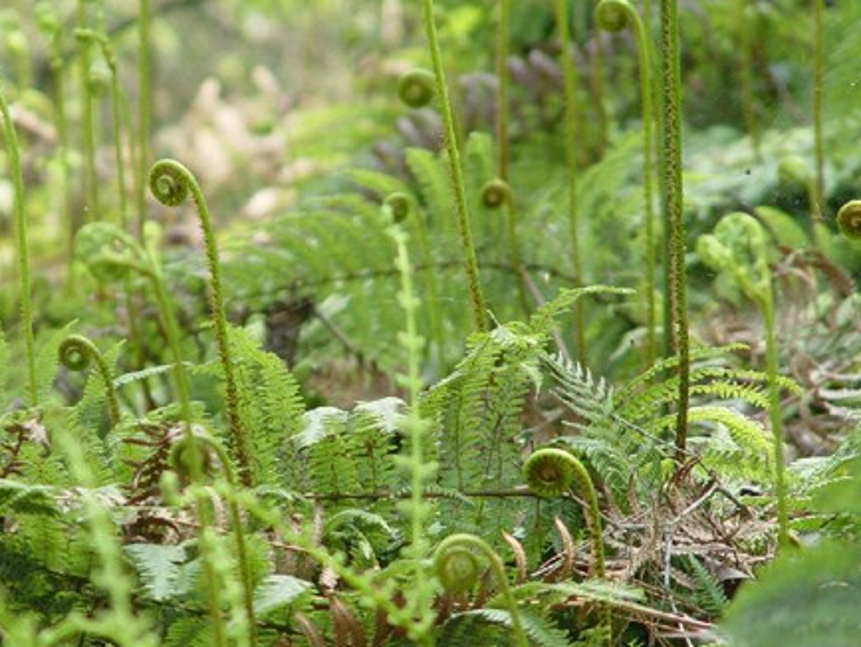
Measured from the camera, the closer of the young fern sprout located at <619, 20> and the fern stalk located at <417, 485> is the fern stalk.
